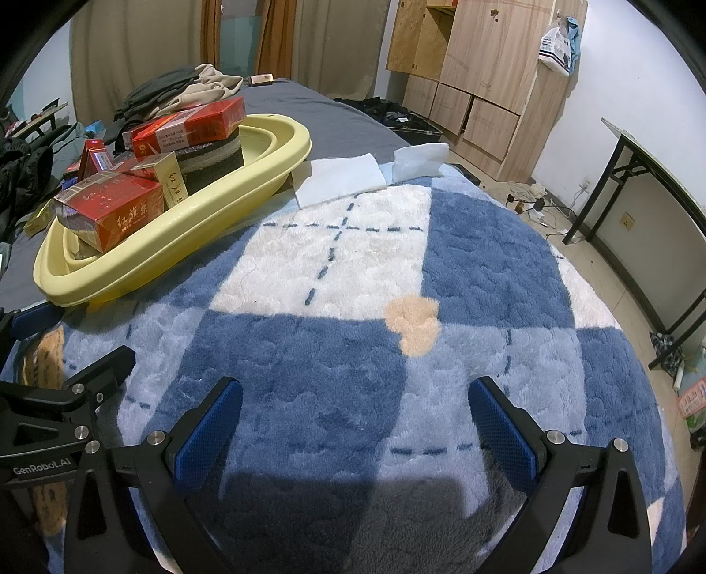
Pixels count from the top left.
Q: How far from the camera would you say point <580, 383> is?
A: It's about 10 cm away.
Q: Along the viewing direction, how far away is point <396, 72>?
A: The depth is 159 cm.
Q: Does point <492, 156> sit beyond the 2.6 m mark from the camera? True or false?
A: false
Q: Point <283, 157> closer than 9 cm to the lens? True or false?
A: false
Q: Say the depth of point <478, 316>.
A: Point <478, 316> sits about 13 cm away.
